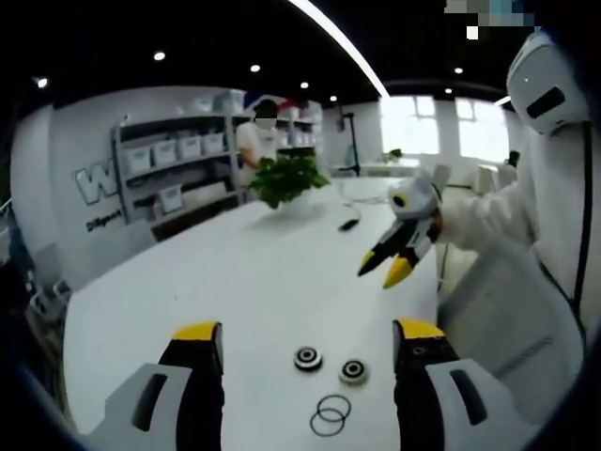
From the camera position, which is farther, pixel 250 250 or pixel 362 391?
pixel 250 250

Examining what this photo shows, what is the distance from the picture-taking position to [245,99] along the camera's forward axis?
2945 mm

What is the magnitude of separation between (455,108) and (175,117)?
5.832 m

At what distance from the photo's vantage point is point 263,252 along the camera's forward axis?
2.121 ft

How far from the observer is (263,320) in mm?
361

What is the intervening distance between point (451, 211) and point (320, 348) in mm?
323

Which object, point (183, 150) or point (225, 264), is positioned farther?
point (183, 150)

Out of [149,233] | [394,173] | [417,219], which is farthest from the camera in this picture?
[394,173]

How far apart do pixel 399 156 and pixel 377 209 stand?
3573 millimetres

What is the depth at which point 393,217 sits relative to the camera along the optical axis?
2.585 feet

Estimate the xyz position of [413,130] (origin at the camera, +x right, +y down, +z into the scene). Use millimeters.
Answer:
(2791, -2566, 4099)

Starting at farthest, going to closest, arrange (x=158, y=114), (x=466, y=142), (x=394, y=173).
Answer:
(x=466, y=142) → (x=394, y=173) → (x=158, y=114)

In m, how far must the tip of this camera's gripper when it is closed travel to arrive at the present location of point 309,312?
0.277

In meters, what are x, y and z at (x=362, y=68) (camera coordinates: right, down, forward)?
(0.968, -2.688, 2.398)

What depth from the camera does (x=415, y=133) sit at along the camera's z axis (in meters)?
4.110

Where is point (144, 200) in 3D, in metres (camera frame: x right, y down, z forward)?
(-2.031, -0.378, 1.914)

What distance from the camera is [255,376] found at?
243mm

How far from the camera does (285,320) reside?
1.175 ft

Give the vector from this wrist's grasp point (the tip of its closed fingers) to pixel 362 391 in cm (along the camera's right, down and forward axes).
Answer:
(7.7, 16.3, 8.5)

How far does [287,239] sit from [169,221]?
7.467 feet

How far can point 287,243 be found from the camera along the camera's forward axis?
688 millimetres

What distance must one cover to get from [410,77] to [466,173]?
2776 millimetres

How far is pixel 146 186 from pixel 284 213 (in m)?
2.140

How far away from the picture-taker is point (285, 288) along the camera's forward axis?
45.5 centimetres

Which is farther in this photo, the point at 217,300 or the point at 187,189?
the point at 187,189

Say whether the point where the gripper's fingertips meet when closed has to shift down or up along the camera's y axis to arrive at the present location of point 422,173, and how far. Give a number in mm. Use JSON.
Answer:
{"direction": "up", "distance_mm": 148}

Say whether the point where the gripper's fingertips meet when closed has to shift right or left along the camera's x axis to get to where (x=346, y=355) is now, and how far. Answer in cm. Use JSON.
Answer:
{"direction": "right", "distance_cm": 6.2}
